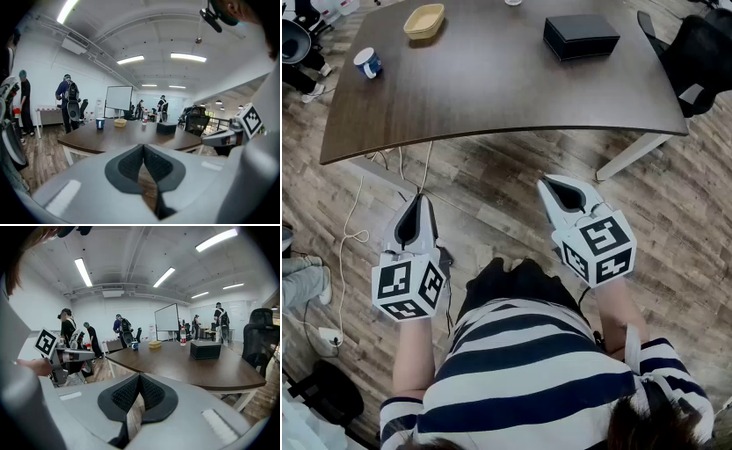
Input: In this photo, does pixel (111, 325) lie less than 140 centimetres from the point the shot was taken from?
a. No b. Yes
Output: a
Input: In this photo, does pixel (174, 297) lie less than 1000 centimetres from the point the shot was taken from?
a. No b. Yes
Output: b
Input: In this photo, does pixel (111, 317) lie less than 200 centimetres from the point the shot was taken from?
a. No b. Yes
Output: a
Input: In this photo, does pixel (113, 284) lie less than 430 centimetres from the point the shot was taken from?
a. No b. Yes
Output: b
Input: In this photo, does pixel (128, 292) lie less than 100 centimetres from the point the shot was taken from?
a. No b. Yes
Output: a
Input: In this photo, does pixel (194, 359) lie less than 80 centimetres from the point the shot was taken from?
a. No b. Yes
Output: b
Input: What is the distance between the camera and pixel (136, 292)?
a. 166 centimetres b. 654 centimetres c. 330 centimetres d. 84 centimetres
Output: c
